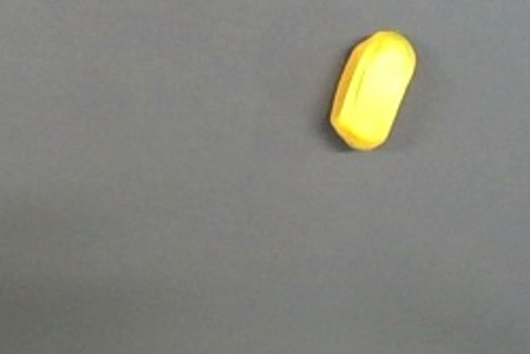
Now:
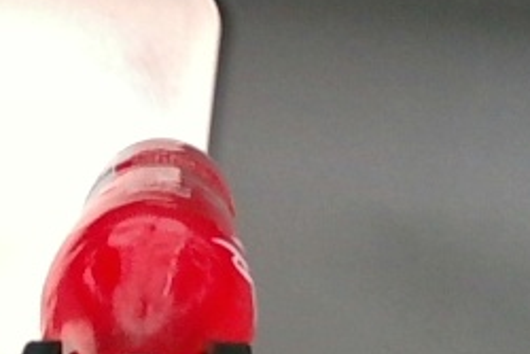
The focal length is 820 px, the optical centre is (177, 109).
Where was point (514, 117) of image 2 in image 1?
out of view
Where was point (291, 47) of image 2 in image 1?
out of view
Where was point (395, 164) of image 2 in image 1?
out of view
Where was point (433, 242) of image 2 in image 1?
out of view
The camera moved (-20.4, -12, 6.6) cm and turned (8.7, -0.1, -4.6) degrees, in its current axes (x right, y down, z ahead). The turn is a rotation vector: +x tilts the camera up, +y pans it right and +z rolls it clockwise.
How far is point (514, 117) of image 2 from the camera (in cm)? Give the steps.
In image 1: out of view, so can't triangulate
Depth by eye ≈ 51.9 cm
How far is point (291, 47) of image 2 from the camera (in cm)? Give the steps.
In image 1: out of view, so can't triangulate
Depth by eye ≈ 52.2 cm
